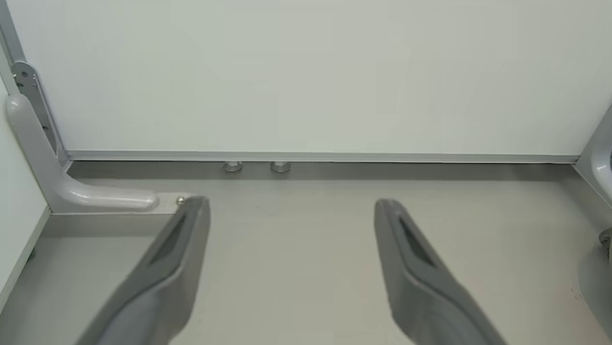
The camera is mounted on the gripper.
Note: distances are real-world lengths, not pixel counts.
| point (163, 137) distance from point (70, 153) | 16.5 cm |
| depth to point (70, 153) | 67.7 cm |
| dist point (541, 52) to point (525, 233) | 30.2 cm |
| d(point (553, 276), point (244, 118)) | 55.4 cm |
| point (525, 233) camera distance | 73.9 cm |
